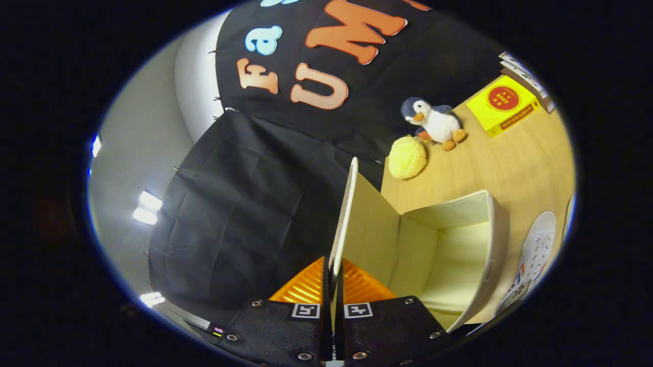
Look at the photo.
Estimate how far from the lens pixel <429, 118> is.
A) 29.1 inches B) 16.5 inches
B

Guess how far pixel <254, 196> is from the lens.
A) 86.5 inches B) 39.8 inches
B

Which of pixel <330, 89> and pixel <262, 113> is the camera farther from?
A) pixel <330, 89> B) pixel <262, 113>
B

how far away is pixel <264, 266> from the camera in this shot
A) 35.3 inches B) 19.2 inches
A

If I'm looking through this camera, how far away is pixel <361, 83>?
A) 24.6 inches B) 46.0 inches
A

